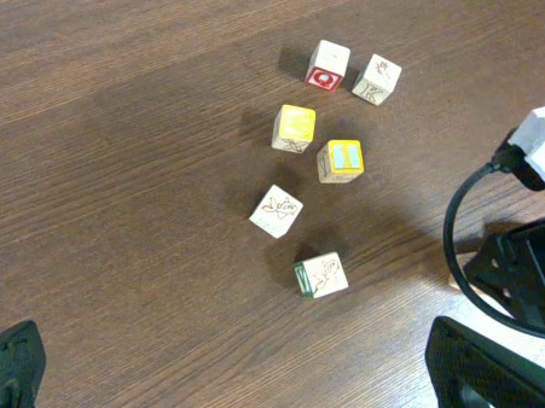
I need the actual distance from the point at (179,40) to the point at (496,219), not the on-screen one. Use mm. Digits only. Answer: 361
Tell me how far into the scene the point at (512,85) sits, measured from the camera. Use mm. Digits only. Answer: 456
How far from the camera would you say the point at (343,390) is? Use mm. Digits only. Answer: 333
